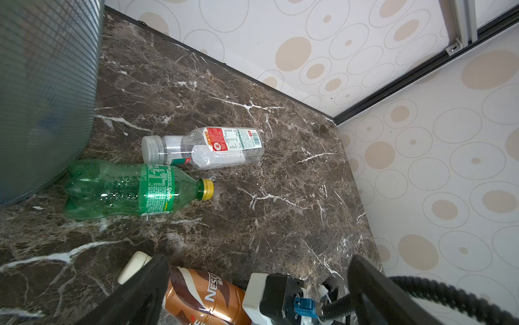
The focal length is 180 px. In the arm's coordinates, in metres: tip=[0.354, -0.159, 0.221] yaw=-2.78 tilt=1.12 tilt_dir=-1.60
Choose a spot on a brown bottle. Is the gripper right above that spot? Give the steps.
Brown bottle: pixel (202, 299)
Going straight down, the gripper lands at: (158, 269)
Offset right in the image ≈ 0.041 m
Offset up in the image ≈ -0.029 m
Image right, in the arm's axes = (cos(yaw), sin(yaw)) = (cos(-2.78), sin(-2.78)) = (-0.935, -0.354)
Image up, in the arm's axes = (-sin(yaw), cos(yaw)) = (0.354, -0.935)
Move = offset right × image right + offset up × image up = 0.041 × (-0.935, -0.354) + (-0.029) × (0.354, -0.935) = (-0.049, 0.013) m
New position = tip + move = (0.354, -0.159) + (-0.049, 0.013) = (0.305, -0.146) m
Length of the move = √((-0.049)² + 0.013²) = 0.051 m
Lined up (within 0.02 m)? 0.051 ≥ 0.02, so no
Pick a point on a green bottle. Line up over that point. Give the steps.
Green bottle: pixel (107, 188)
Going straight down, the gripper lands at: (158, 269)
Offset right in the image ≈ -0.080 m
Offset up in the image ≈ 0.069 m
Image right, in the arm's axes = (cos(yaw), sin(yaw)) = (cos(-2.78), sin(-2.78)) = (-0.935, -0.354)
Image up, in the arm's axes = (-sin(yaw), cos(yaw)) = (0.354, -0.935)
Move = offset right × image right + offset up × image up = -0.080 × (-0.935, -0.354) + 0.069 × (0.354, -0.935) = (0.099, -0.036) m
New position = tip + move = (0.354, -0.159) + (0.099, -0.036) = (0.453, -0.195) m
Length of the move = √(0.099² + (-0.036)²) = 0.105 m
Lined up already (within 0.02 m)? 0.105 ≥ 0.02, so no
